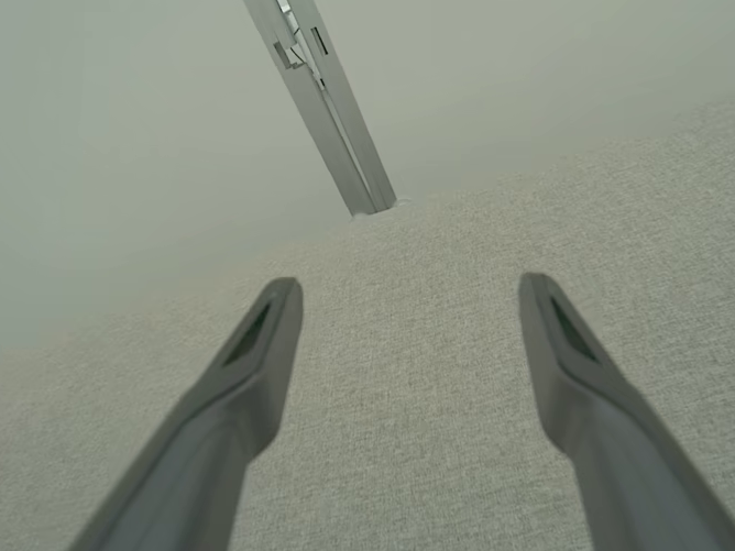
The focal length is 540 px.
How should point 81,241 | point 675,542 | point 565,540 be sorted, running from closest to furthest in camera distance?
point 675,542 → point 565,540 → point 81,241

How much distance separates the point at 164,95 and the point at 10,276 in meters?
0.456

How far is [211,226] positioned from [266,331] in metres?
0.784

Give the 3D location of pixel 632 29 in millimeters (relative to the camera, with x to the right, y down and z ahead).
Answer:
(323, -300, 633)

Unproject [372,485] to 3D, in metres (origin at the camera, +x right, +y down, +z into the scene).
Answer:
(0.003, 0.094, 0.248)

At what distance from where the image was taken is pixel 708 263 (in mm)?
270

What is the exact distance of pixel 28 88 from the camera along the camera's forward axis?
740 mm

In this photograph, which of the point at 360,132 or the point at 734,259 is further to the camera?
the point at 360,132

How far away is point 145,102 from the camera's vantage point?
2.425 ft

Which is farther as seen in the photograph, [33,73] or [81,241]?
[81,241]

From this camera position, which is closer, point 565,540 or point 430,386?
point 565,540

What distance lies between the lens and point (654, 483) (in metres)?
0.066

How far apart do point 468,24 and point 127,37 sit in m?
0.434

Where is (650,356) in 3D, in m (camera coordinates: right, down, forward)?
(0.128, 0.037, 0.241)

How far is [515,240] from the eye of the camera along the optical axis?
13.83 inches

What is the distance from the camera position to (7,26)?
69.5 centimetres

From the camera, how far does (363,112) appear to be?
724mm

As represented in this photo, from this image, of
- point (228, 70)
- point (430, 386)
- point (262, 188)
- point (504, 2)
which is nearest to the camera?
point (430, 386)

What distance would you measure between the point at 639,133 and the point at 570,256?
176mm

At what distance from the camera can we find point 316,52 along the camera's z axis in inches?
26.96

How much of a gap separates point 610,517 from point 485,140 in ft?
2.325

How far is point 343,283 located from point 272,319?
0.294m

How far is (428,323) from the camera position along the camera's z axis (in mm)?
316
